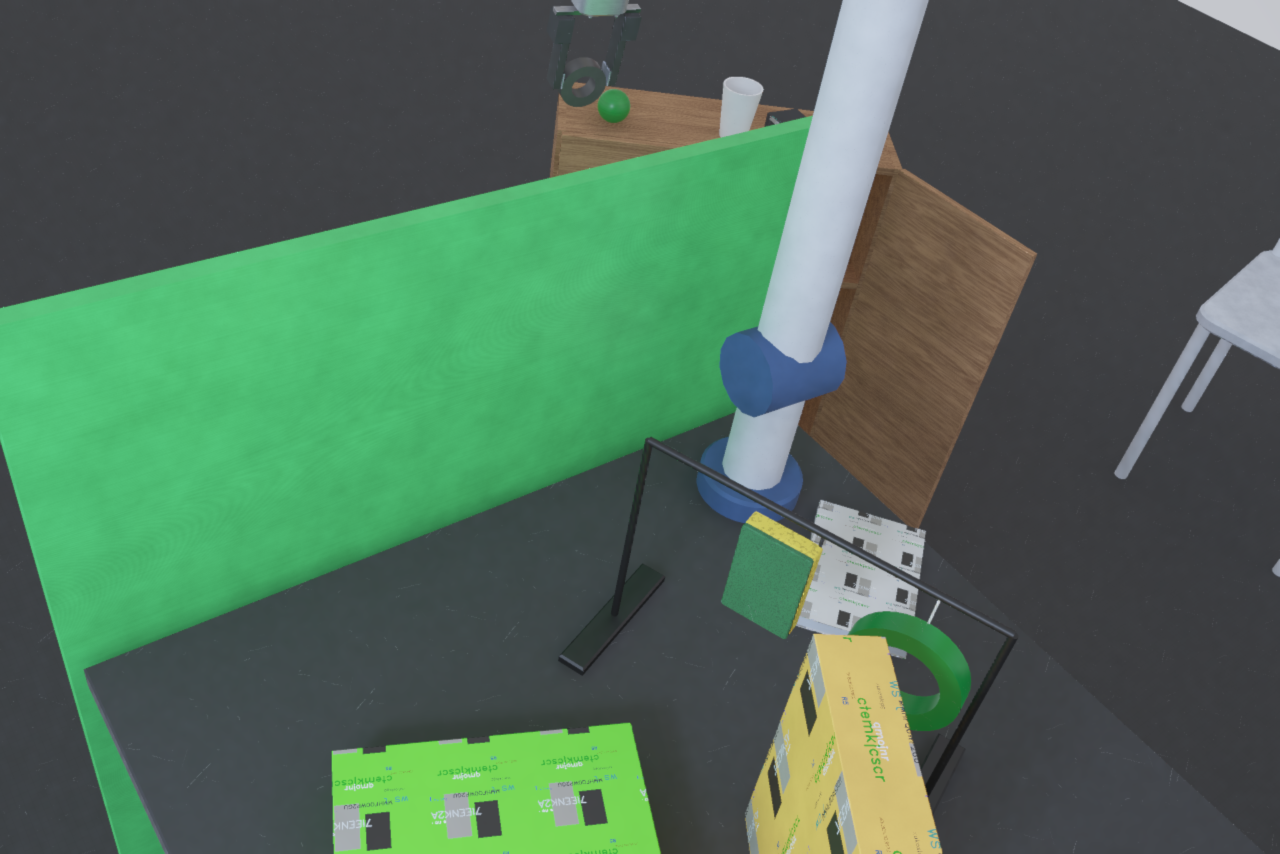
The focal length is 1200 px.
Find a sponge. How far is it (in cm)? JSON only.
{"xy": [771, 574], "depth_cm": 106.3}
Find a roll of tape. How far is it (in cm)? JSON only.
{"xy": [589, 89], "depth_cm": 152.3}
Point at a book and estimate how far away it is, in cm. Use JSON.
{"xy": [856, 579], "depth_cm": 133.5}
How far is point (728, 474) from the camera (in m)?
1.401
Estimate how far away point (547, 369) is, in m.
1.301
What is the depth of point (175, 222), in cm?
295.3
